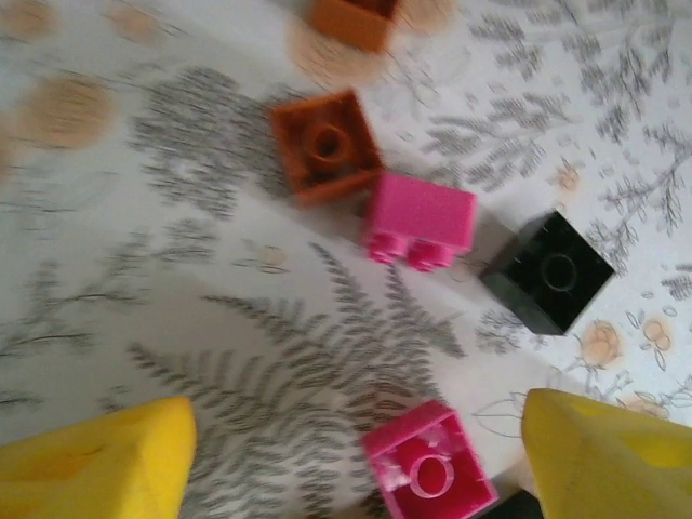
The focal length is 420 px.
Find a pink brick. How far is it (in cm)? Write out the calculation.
Location: (428, 465)
Edges: (382, 492), (472, 448)
Size in the image = sqrt((472 - 382)^2 + (492 - 448)^2) = 100 px
Real size: about 3.1 cm
Depth = focal length * real size / size in the image = 420 * 3.1 / 100 = 13.0 cm
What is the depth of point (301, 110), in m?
0.142
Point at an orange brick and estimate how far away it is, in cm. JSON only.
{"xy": [325, 146], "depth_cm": 14.6}
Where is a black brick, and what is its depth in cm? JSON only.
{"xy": [547, 270], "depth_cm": 14.6}
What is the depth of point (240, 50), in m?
0.164
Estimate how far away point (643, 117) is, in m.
0.188
